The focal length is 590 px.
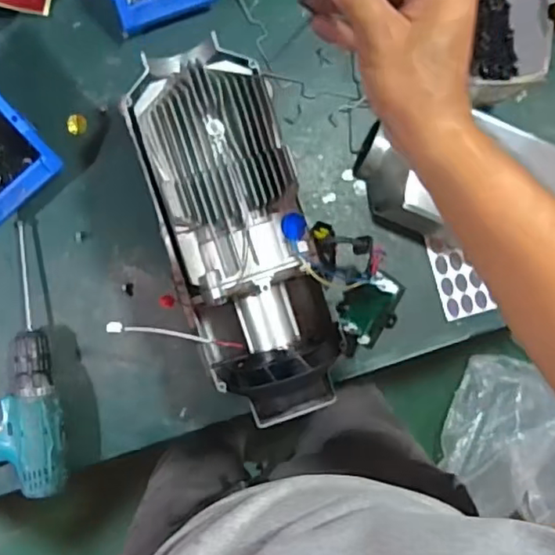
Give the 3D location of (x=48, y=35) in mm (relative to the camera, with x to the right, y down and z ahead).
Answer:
(-272, -282, 670)

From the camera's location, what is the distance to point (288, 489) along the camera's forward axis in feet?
1.369

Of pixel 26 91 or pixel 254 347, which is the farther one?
pixel 26 91

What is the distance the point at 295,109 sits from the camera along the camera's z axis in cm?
71.1

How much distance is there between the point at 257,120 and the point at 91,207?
0.842 ft

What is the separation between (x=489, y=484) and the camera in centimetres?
140.7

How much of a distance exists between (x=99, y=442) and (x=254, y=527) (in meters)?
0.354

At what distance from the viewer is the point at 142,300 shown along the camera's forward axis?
68.0cm

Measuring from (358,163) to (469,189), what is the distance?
1.157ft

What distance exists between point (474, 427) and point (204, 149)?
3.611ft

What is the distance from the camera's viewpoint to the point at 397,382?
5.009 ft

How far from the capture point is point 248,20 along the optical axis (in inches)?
27.91

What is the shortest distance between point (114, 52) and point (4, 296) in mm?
315

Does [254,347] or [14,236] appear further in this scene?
[14,236]

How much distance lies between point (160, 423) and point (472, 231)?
44.0cm

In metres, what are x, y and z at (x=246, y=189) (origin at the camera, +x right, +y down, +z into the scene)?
(-0.030, -0.077, 0.521)

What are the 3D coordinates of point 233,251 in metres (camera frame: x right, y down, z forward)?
(-0.042, -0.022, 0.519)

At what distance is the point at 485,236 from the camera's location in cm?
38.0

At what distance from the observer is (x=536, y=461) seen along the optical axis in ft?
4.538

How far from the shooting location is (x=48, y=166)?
2.084 feet
